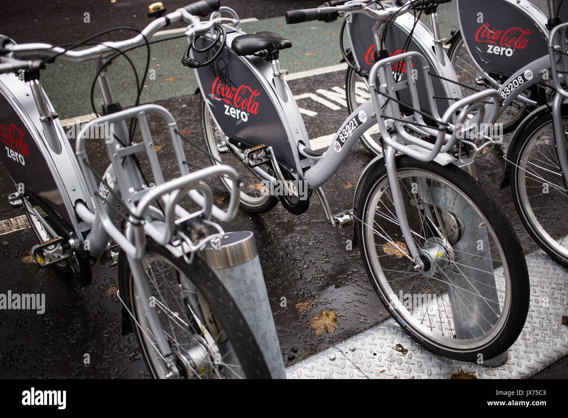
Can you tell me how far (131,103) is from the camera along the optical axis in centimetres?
578

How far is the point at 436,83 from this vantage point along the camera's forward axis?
3580mm

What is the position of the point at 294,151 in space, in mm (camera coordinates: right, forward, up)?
(63, 3209, 348)

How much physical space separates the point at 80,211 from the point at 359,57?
2.45m

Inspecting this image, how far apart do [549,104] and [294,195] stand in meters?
1.54

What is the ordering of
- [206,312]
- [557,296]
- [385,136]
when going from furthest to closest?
1. [557,296]
2. [385,136]
3. [206,312]

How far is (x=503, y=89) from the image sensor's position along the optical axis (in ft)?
11.1

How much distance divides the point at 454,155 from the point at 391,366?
1.11m

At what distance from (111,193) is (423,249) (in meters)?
1.51

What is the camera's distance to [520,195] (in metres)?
3.29

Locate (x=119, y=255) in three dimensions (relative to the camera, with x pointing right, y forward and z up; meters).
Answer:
(-0.71, 2.28, -0.20)

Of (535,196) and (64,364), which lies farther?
(535,196)

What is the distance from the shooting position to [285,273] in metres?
3.40

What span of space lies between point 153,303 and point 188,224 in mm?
464

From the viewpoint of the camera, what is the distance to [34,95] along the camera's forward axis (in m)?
2.71

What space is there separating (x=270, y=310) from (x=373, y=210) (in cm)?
89

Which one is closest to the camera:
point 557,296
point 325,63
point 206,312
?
point 206,312

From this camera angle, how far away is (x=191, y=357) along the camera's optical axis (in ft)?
6.75

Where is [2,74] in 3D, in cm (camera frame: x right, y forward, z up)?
(-159, 296, 75)

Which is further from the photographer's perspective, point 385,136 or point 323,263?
point 323,263

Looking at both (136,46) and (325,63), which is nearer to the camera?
(136,46)

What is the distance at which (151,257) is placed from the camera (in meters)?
2.03
